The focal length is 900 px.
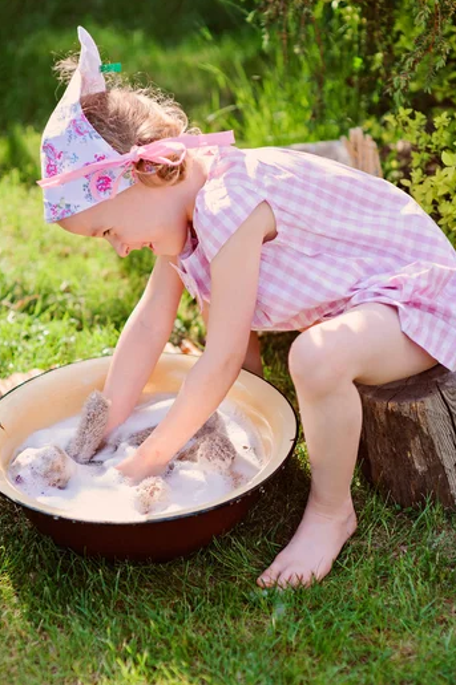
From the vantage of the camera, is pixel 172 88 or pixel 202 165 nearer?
pixel 202 165

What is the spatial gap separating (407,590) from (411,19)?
5.97 feet

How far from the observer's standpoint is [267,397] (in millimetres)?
2256

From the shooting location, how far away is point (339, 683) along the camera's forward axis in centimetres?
168

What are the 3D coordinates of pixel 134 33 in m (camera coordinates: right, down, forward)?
(-0.53, -1.77, 5.17)

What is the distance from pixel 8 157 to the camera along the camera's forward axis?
4.11 metres

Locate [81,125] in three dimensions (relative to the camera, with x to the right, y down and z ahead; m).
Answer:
(-0.31, -0.47, 1.94)

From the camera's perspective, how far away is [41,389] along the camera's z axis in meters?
2.34

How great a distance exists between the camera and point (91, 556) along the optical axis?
6.69 feet

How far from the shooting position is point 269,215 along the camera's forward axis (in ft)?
6.69

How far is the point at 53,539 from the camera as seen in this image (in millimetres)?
2017

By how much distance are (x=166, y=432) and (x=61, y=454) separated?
281 mm

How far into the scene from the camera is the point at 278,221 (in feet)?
6.71

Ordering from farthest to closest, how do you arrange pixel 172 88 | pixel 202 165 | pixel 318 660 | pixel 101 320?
pixel 172 88, pixel 101 320, pixel 202 165, pixel 318 660

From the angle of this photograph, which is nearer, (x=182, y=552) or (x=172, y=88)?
(x=182, y=552)

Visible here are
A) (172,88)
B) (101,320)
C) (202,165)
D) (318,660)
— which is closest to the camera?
(318,660)

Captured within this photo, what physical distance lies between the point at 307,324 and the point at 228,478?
424mm

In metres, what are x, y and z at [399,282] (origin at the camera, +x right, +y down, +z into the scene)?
(0.40, -0.14, 2.06)

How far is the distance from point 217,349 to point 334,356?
0.87 feet

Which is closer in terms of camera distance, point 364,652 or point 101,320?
point 364,652

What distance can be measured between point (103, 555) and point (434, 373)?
2.92ft

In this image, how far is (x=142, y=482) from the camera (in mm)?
2038

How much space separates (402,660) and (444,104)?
1995mm
